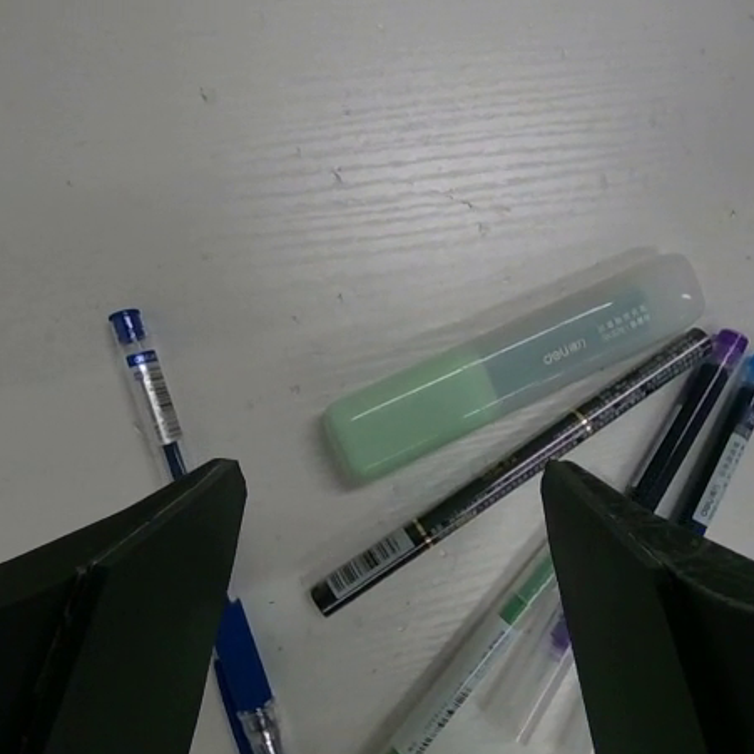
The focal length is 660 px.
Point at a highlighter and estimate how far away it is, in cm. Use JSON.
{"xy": [383, 427], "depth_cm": 17.7}
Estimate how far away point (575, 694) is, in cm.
20.0
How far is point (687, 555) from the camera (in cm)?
8.8
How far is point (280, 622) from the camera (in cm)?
18.5
